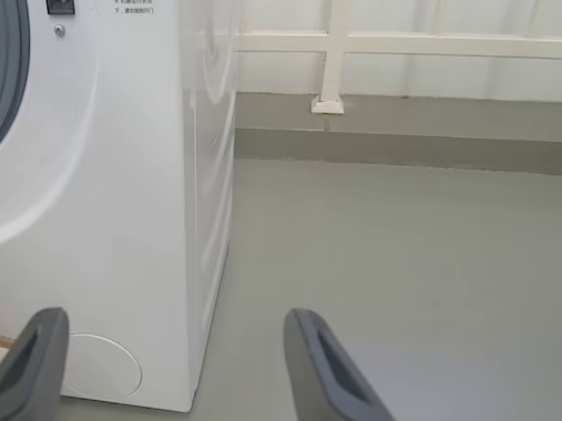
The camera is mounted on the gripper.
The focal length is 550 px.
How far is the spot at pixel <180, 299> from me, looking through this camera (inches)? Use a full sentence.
The z-distance from the camera to the spot at pixel <180, 299> is 19.9 in.
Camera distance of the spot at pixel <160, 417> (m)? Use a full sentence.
The spot at pixel <160, 417> appears at a camera distance of 0.611 m.
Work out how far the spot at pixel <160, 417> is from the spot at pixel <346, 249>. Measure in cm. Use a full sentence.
A straight line from the spot at pixel <160, 417> to the spot at pixel <346, 249> would be 44.9 cm long.
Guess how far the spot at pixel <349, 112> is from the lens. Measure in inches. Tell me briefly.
The depth of the spot at pixel <349, 112> is 51.5 in.
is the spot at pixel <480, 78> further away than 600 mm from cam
yes
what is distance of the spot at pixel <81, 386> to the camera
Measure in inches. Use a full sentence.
In camera coordinates, the spot at pixel <81, 386> has a depth of 23.0 in.
